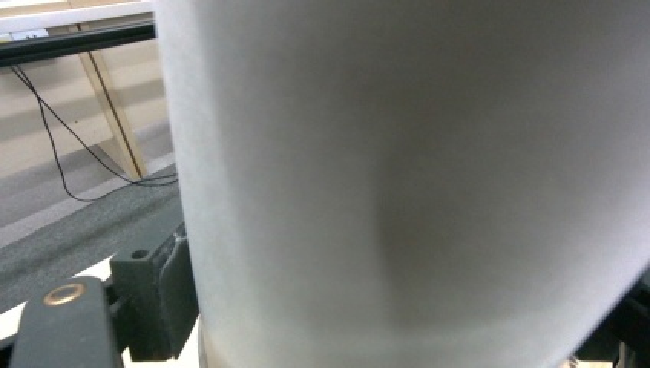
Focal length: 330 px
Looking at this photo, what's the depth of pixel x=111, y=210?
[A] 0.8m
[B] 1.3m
[B] 1.3m
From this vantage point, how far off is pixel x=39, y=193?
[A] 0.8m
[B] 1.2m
[B] 1.2m
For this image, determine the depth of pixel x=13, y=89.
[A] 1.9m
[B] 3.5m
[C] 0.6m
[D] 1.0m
[D] 1.0m
